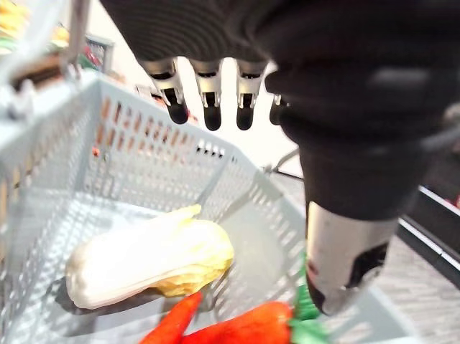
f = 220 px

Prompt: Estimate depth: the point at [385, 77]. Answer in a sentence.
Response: The point at [385, 77] lies at roughly 4.9 cm from the camera.

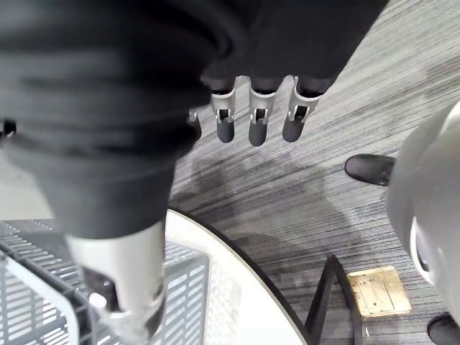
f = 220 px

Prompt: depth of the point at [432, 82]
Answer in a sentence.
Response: Measured from the camera, the point at [432, 82] is 47.5 cm away.

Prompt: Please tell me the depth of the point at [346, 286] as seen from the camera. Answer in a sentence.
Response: From the lens, the point at [346, 286] is about 52.8 cm away.

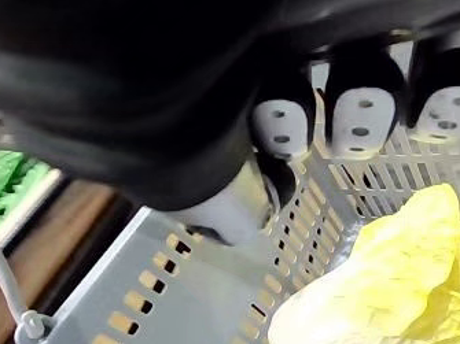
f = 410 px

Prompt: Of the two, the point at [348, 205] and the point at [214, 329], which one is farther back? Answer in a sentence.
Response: Between the point at [348, 205] and the point at [214, 329], the one lying at greater depth is the point at [348, 205].

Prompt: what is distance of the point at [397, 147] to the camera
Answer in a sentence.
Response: The picture puts the point at [397, 147] at a depth of 30.0 cm.

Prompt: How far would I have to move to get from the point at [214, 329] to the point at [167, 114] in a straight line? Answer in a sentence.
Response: The distance from the point at [214, 329] to the point at [167, 114] is 24.8 cm.

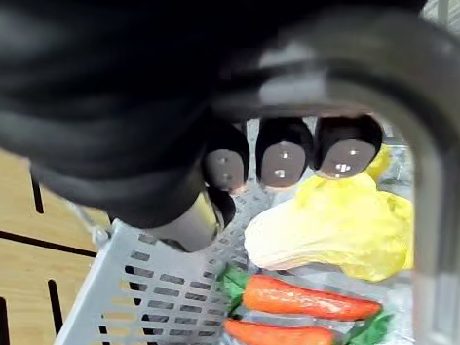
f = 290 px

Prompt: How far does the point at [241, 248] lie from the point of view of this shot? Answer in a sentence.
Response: Looking through the camera, the point at [241, 248] is about 35.4 cm away.

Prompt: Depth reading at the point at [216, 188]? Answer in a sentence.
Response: The point at [216, 188] sits 9.7 cm from the camera.

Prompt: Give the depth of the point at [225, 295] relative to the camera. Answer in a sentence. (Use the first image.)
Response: The distance from the camera to the point at [225, 295] comes out to 25.3 cm.

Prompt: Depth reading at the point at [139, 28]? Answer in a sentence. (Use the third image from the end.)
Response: Relative to the camera, the point at [139, 28] sits at a depth of 4.3 cm.

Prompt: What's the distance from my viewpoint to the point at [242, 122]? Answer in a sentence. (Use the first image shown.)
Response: Along the camera's viewing axis, the point at [242, 122] is 18.9 cm out.

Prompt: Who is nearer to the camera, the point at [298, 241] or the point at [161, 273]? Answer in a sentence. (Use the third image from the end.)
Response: Of the point at [298, 241] and the point at [161, 273], the lower depth value goes to the point at [161, 273].

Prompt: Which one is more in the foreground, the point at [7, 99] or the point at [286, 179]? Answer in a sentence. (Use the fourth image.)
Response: Between the point at [7, 99] and the point at [286, 179], the one closer to the camera is the point at [7, 99].

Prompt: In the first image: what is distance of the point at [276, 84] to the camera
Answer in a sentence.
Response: The point at [276, 84] sits 6.4 cm from the camera.

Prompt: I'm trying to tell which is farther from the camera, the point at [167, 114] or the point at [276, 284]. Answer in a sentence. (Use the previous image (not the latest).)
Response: In terms of distance to the camera, between the point at [167, 114] and the point at [276, 284] the larger belongs to the point at [276, 284].

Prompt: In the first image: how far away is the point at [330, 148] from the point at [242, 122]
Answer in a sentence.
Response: Measured point to point, the point at [242, 122] and the point at [330, 148] are 13.5 cm apart.

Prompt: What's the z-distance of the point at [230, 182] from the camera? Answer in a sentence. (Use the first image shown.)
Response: Relative to the camera, the point at [230, 182] sits at a depth of 32.2 cm.

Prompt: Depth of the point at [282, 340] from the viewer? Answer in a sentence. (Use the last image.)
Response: From the lens, the point at [282, 340] is about 30.0 cm away.

